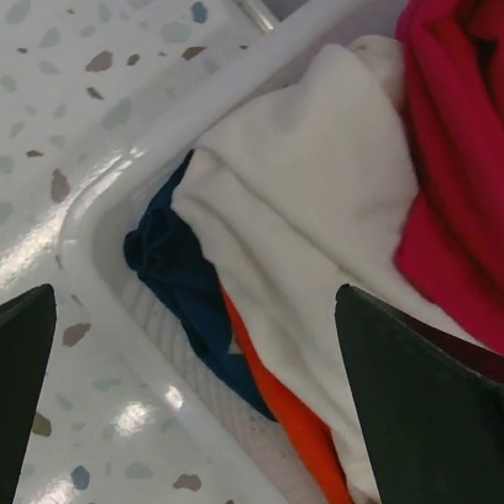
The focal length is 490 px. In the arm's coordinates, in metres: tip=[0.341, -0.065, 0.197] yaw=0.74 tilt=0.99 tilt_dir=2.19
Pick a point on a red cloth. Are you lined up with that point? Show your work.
Red cloth: pixel (492, 24)
Going straight down, the gripper lands at: (153, 295)
Error right in the image ≈ 0.122 m
Error up in the image ≈ 0.109 m
Image right, in the arm's axes = (cos(yaw), sin(yaw)) = (cos(0.74), sin(0.74)) = (0.738, 0.674)
Image up, in the arm's axes = (-sin(yaw), cos(yaw)) = (-0.674, 0.738)
Move = error right × image right + error up × image up = 0.122 × (0.738, 0.674) + 0.109 × (-0.674, 0.738) = (0.017, 0.163) m
Target = tip + move = (0.341, -0.065) + (0.017, 0.163) = (0.358, 0.098) m
Distance to move = √(0.017² + 0.163²) = 0.164 m
Lined up (within 0.02 m)? 0.164 ≥ 0.02, so no
